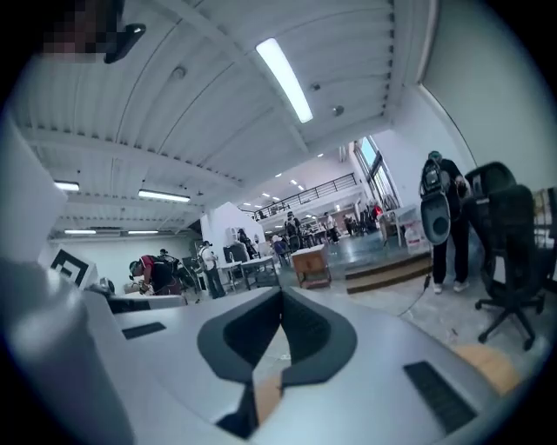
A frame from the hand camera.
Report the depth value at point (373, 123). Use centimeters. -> About 193.3 cm.
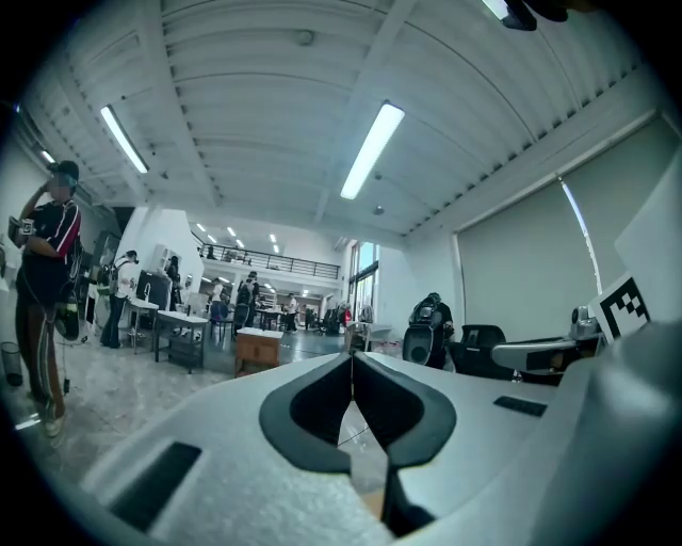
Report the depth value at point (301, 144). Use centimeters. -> About 147.0 cm.
